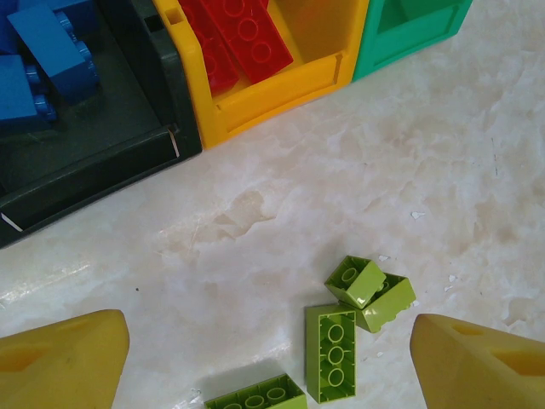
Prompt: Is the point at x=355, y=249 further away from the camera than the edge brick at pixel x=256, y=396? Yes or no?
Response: Yes

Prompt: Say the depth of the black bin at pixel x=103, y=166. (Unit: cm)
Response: The depth is 17.5 cm.

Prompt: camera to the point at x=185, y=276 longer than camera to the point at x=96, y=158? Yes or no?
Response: Yes

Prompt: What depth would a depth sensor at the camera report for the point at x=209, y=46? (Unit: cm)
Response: 21.2 cm from the camera.

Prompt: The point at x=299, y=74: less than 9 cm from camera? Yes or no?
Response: No

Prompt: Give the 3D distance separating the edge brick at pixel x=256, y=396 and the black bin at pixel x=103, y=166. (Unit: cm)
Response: Roughly 18.0 cm.

